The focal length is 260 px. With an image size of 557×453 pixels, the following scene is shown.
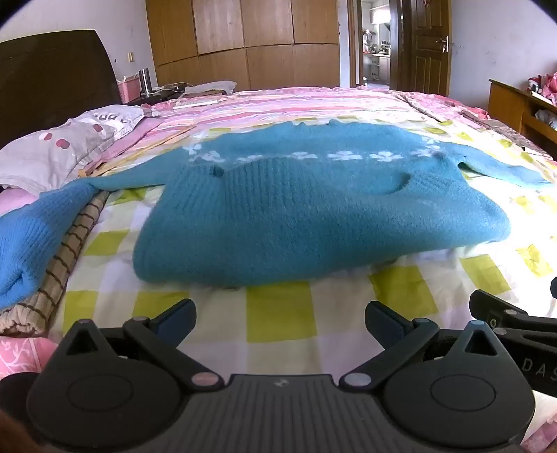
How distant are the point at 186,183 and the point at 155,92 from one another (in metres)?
1.552

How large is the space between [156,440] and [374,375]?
0.185ft

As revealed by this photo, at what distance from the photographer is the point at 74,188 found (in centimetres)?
28.1

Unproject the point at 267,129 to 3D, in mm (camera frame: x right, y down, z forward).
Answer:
(-25, -222, 478)

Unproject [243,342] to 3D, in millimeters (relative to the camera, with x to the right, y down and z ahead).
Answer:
(-26, 73, 178)

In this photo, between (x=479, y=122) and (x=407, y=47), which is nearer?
(x=479, y=122)

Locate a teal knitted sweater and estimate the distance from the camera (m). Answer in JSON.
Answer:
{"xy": [296, 202], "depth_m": 0.198}

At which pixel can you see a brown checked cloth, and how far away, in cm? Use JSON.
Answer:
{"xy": [66, 258], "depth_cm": 24.2}

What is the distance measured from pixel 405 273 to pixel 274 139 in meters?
0.337

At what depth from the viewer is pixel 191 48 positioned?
5.444 ft

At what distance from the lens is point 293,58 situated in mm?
1810

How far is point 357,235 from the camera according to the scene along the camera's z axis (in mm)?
187

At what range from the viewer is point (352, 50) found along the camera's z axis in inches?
83.96

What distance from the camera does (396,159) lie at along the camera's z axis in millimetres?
363

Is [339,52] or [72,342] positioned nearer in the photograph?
[72,342]

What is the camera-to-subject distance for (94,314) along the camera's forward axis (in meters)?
0.203

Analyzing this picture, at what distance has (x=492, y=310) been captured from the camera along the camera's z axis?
0.113m

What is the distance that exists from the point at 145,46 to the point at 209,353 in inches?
94.95

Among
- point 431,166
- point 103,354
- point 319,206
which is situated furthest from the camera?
point 431,166
